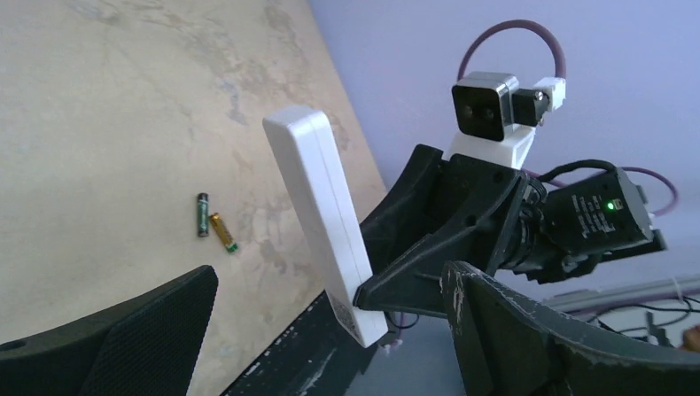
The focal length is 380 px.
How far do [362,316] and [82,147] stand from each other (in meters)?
0.254

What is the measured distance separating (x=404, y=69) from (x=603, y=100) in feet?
1.168

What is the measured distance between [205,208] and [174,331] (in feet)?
0.908

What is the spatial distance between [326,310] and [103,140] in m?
0.311

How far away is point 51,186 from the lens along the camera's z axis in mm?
270

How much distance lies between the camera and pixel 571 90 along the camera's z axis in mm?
652

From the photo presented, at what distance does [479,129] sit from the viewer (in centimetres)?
27.3

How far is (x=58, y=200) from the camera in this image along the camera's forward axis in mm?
272

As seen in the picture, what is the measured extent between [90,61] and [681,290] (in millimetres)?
901

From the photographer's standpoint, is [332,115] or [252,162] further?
[332,115]

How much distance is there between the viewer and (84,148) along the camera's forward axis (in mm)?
299

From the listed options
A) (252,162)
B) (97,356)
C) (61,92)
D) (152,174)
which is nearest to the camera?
(97,356)

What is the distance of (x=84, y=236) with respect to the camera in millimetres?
278

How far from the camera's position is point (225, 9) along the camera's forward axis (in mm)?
516

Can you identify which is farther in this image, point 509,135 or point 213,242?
point 213,242

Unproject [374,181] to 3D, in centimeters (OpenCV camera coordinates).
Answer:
(4.9, -3.3, 75.5)

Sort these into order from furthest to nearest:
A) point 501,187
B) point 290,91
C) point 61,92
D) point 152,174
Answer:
point 290,91 → point 152,174 → point 61,92 → point 501,187

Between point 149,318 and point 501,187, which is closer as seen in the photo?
point 149,318

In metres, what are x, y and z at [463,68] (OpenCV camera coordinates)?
(0.211, -0.239, 0.705)

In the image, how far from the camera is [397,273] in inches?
8.45

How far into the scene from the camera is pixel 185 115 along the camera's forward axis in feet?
1.306

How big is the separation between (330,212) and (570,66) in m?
0.643

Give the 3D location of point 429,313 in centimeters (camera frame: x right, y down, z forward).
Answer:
(4.9, 7.1, 23.2)
